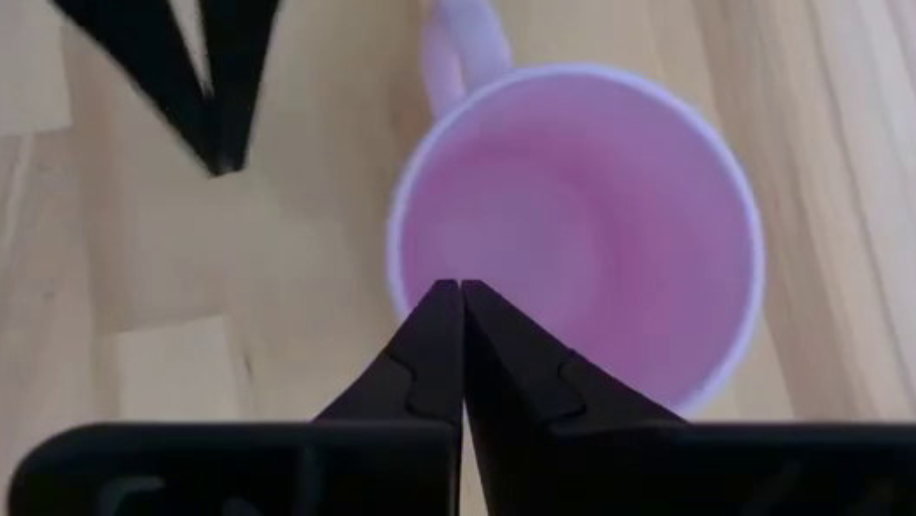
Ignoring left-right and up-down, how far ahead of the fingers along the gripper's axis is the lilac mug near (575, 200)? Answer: Roughly 9.6 centimeters.
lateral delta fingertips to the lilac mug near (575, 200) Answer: 4.8 centimeters right, approximately.
